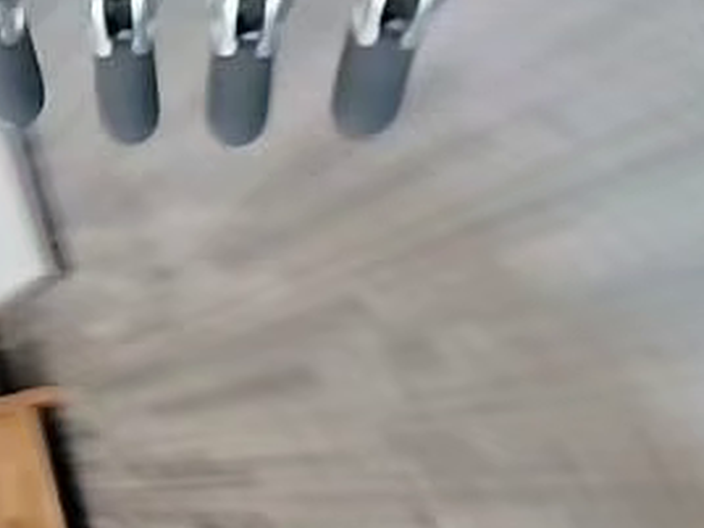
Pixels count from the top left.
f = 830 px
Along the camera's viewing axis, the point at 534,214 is 85.4 centimeters out.
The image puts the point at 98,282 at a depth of 147.2 centimeters.
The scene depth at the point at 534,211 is 85.3 centimeters.
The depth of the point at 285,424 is 116.4 centimeters.
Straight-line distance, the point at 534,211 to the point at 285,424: 48.7 centimeters.
